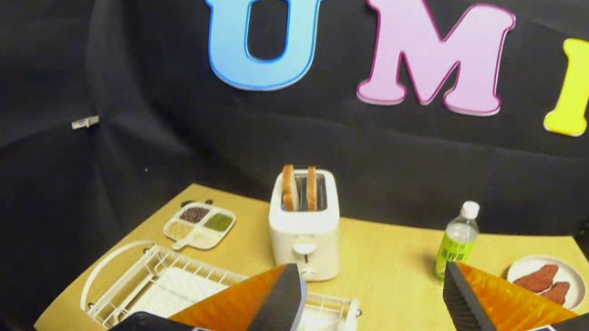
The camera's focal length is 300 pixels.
* **dist the toaster located at x=304, y=222 to the surface at x=429, y=190:** 40.1cm
* **viewer distance to the plate located at x=567, y=274:** 40.6cm
* **the white dish rack located at x=152, y=277 camera range:** 50.8cm
* **the surface at x=563, y=253/the surface at x=142, y=126 farther from lens:** the surface at x=142, y=126
* **the wooden desk located at x=389, y=282 compared to the surface at x=429, y=190, nearer:** the wooden desk located at x=389, y=282
* **more distant of the bottle located at x=458, y=241 / the surface at x=428, y=75:** the surface at x=428, y=75
